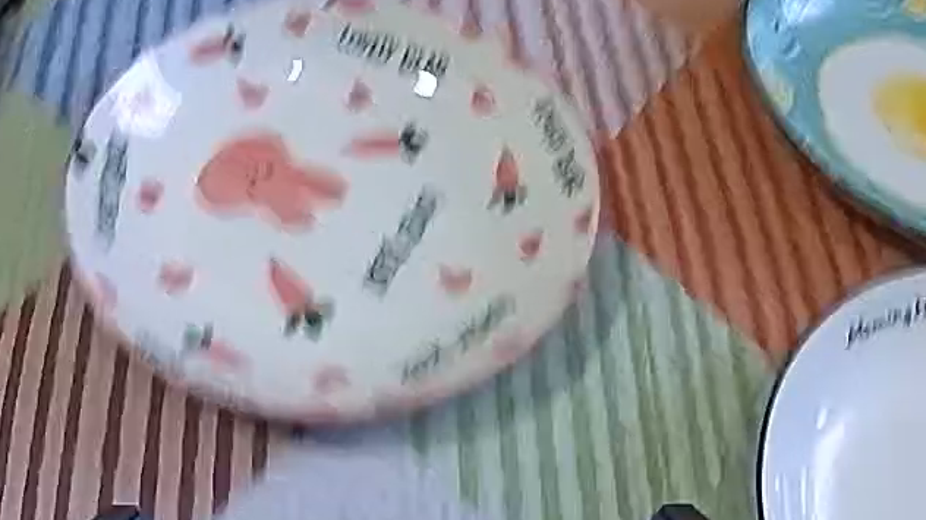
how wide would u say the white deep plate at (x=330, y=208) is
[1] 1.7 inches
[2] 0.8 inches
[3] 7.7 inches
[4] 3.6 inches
[3] 7.7 inches
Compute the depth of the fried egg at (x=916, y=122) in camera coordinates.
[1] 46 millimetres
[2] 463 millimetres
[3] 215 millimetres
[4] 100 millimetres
[2] 463 millimetres
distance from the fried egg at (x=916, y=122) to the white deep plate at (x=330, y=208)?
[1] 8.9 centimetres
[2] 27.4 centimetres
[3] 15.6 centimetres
[2] 27.4 centimetres
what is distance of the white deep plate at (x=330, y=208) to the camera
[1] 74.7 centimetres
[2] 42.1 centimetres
[2] 42.1 centimetres
